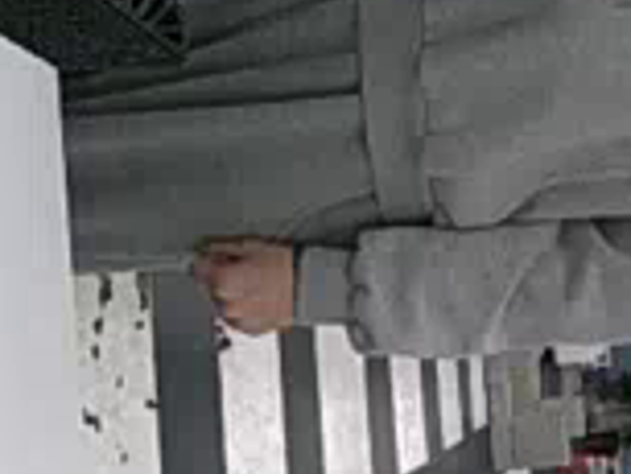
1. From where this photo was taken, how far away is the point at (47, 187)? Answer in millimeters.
Around 596 mm.
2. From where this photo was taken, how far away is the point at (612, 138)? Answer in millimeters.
Around 709 mm.
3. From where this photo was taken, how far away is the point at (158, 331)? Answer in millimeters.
Around 2208 mm.
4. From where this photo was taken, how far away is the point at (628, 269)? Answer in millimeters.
Around 751 mm.
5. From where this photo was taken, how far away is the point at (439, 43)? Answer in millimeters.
Around 740 mm.
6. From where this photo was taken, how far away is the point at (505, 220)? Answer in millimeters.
Around 786 mm.
